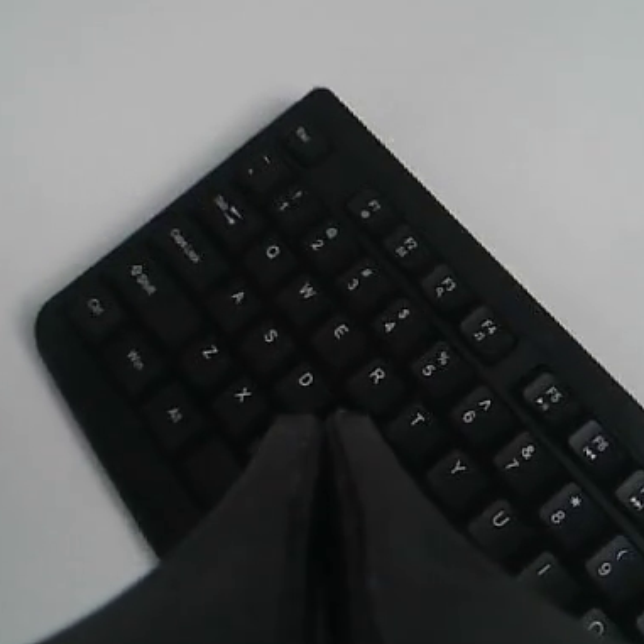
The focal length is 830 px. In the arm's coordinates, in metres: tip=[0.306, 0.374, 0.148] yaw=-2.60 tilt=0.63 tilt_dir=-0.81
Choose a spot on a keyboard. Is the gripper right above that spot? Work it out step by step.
Keyboard: at (306, 283)
Going straight down, the gripper lands at: (382, 512)
Gap right in the image ~ -0.024 m
Gap up in the image ~ 0.075 m
Image right, in the arm's axes = (cos(yaw), sin(yaw)) = (cos(-2.60), sin(-2.60)) = (-0.857, -0.516)
Image up, in the arm's axes = (-sin(yaw), cos(yaw)) = (0.516, -0.857)
Move = gap right * image right + gap up * image up = -0.024 * (-0.857, -0.516) + 0.075 * (0.516, -0.857) = (0.059, -0.052) m
New position = tip + move = (0.306, 0.374) + (0.059, -0.052) = (0.365, 0.322) m
Length of the move = sqrt(0.059**2 + (-0.052)**2) = 0.079 m
Lined up (within 0.02 m)? 0.079 >= 0.02, so no
